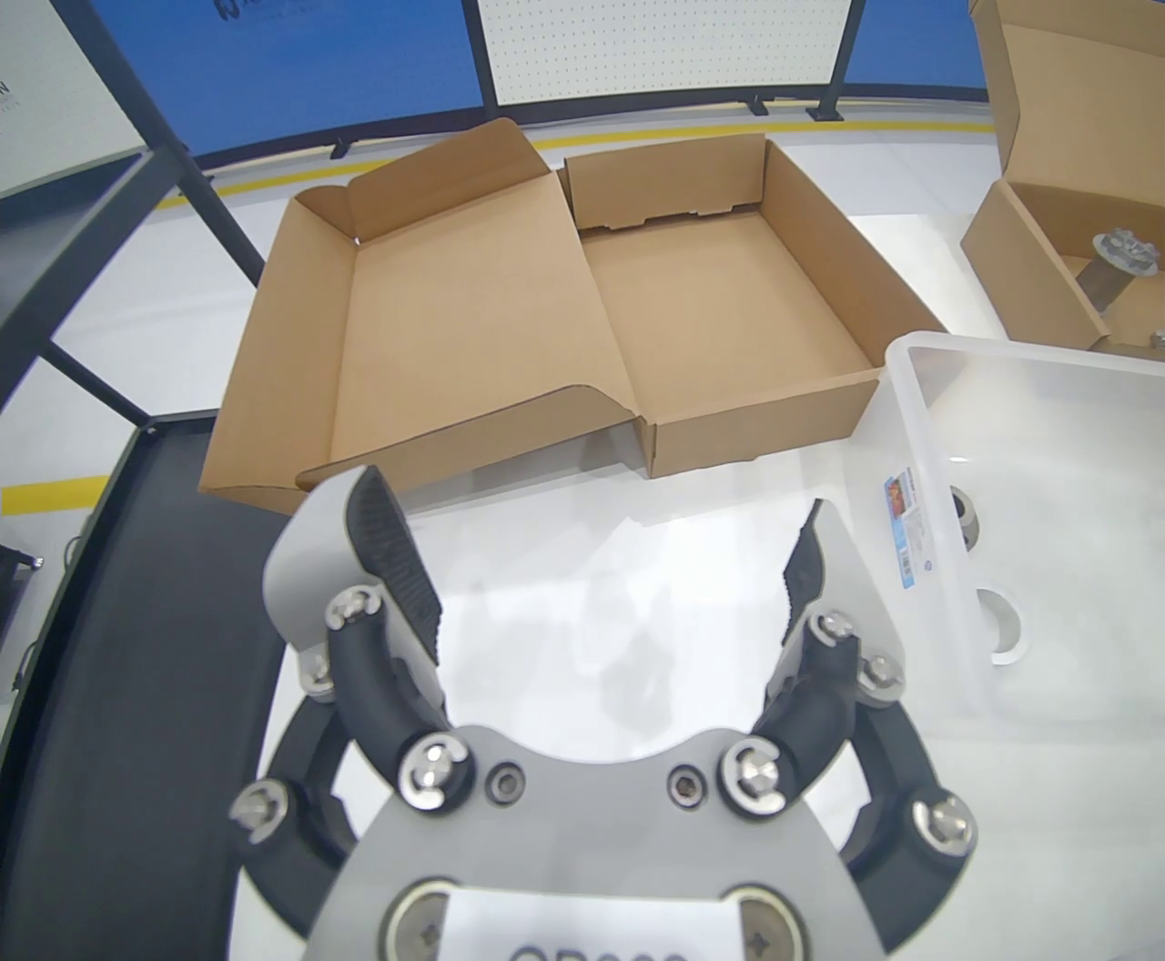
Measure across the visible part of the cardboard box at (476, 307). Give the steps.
Actual size ≈ 44.0 cm
Edges: (246, 329), (889, 268)
Apparent size = √((889 - 246)² + (329 - 268)²) = 646 px
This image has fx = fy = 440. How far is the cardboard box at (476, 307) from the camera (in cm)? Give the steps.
Distance = focal length · actual size / apparent size = 440 · 44.0 / 646 = 30.0 cm
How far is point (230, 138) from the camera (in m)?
1.354
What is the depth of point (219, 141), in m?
1.355
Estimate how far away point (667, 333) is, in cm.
36.1
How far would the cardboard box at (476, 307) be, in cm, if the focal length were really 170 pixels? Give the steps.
Distance = focal length · actual size / apparent size = 170 · 44.0 / 646 = 11.6 cm
